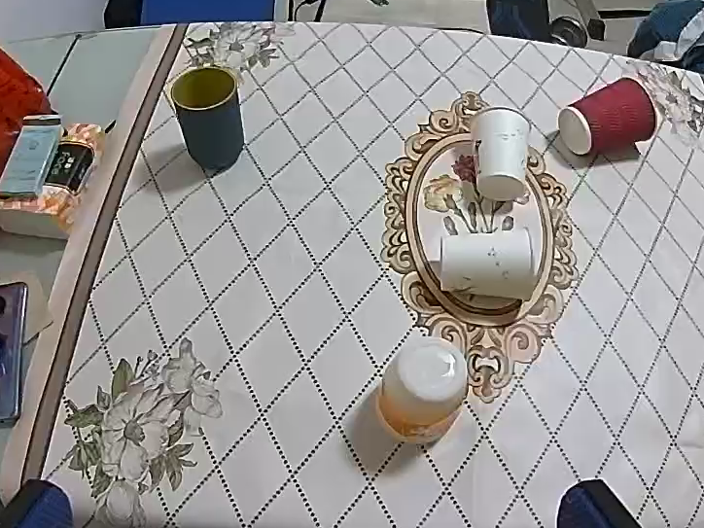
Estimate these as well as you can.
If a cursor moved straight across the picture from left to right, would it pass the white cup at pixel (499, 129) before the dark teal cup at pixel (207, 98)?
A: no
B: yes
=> A
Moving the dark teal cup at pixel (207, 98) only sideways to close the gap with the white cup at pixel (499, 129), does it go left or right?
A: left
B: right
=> B
